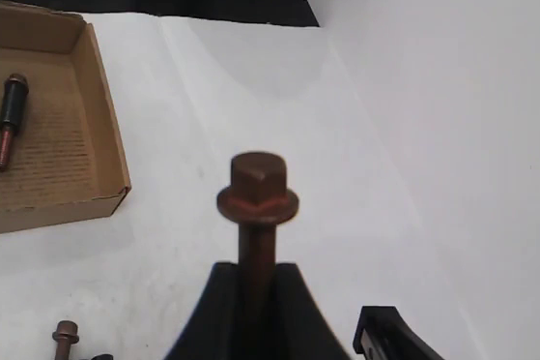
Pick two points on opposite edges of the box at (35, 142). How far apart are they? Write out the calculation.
Physical span ≈ 16.3 cm
Opposite edges: (35, 8), (35, 226)
Span in pixels = 226 - 8 = 218 px
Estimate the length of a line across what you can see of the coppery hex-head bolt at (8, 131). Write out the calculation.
Physical span ≈ 7.6 cm
Opposite edges: (2, 172), (19, 73)
Span in pixels = √((19 - 2)² + (172 - 73)²) = 100 px
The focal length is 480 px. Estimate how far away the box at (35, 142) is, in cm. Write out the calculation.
Depth = focal length × physical span / span in pixels = 480 × 16.3 / 218 = 35.9 cm
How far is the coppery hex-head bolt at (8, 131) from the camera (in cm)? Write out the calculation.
Depth = focal length × physical span / span in pixels = 480 × 7.6 / 100 = 36.5 cm
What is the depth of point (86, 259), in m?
0.343
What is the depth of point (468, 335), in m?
0.498
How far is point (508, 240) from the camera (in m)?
0.478
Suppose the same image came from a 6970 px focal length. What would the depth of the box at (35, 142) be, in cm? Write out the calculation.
Depth = focal length × physical span / span in pixels = 6970 × 16.3 / 218 = 521.2 cm
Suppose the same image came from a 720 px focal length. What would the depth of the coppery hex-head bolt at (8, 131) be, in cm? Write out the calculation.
Depth = focal length × physical span / span in pixels = 720 × 7.6 / 100 = 54.7 cm
